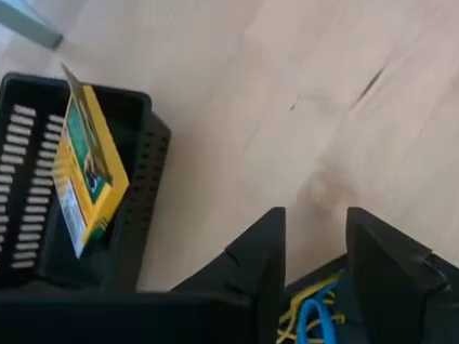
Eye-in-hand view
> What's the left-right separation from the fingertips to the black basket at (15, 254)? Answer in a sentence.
I need to move sideways to line up with the black basket at (15, 254), and the move is 20.2 cm to the left.
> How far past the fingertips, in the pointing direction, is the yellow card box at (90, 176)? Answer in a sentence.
Only counting the approach direction, the yellow card box at (90, 176) is forward of the fingertip plane by 8.7 cm.
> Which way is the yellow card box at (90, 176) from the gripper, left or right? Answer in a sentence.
With respect to the fingers, the yellow card box at (90, 176) is located on the left.
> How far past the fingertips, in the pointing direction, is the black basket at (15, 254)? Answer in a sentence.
The approach depth from the fingertips to the black basket at (15, 254) is about 11.4 cm.
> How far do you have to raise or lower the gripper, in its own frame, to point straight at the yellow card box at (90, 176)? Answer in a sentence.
The TCP, moving up or down in the end effector's frame to center on the yellow card box at (90, 176), needs to go 2.0 cm down.
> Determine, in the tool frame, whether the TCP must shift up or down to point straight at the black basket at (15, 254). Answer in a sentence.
For pointing at the black basket at (15, 254), the required vertical shift in the end effector's frame is down.
